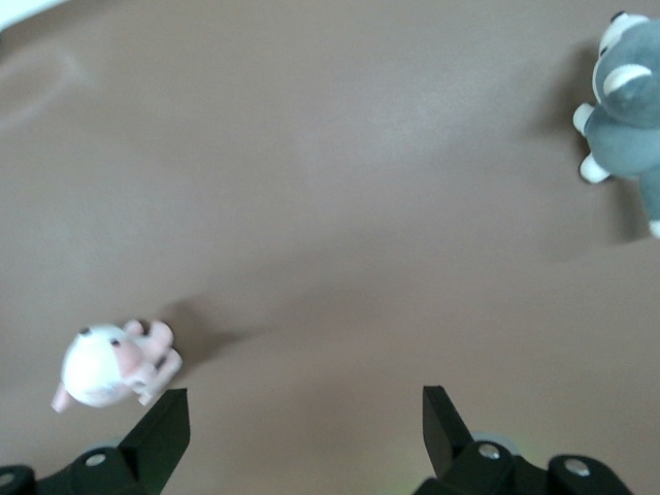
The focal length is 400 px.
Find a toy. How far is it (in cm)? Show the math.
Location: (113, 363)
Endpoints: (62, 369), (180, 358)
Size in pixels = √((180 - 62)² + (369 - 358)²) = 119 px
Real size ≈ 17.7 cm
Depth = focal length × real size / size in pixels = 400 × 17.7 / 119 = 59.5 cm
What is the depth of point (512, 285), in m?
0.625
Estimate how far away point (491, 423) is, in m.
0.671
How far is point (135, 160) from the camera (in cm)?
65.0
